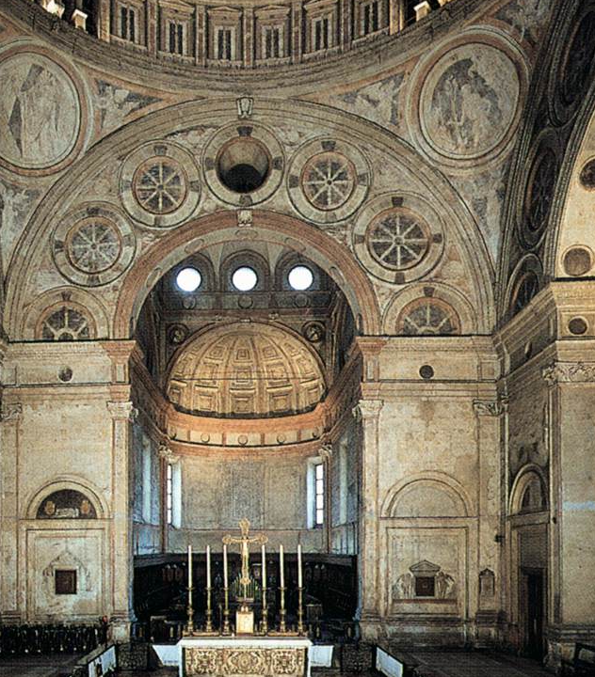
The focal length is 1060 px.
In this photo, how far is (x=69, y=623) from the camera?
28980mm

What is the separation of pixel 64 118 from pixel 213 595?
2087cm

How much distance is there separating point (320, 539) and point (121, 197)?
68.0 ft

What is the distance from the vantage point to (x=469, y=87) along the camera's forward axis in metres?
27.7

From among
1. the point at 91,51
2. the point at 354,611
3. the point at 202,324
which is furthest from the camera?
the point at 202,324

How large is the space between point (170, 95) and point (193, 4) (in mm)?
2601

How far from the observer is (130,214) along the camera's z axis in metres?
30.1

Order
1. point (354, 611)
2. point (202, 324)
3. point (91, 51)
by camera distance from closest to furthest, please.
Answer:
point (91, 51) → point (354, 611) → point (202, 324)

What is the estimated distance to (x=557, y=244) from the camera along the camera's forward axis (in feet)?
79.3

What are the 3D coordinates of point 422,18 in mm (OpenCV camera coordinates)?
(3178, -8168, 26911)

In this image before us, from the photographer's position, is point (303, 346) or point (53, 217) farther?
point (303, 346)

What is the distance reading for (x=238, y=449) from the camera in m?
46.4

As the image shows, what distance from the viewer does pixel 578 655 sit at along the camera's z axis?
75.5 ft

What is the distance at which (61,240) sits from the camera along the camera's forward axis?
29825 millimetres

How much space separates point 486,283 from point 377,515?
714 centimetres

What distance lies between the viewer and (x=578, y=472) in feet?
77.6

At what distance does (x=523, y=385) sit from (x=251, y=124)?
10426 millimetres

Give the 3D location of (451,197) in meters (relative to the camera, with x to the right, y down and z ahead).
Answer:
(4.26, -3.90, 29.45)

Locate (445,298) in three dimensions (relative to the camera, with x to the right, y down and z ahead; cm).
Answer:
(419, -114, 3019)

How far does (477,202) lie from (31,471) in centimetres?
1449

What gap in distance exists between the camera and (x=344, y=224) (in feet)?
99.3

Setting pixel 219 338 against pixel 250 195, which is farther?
pixel 219 338
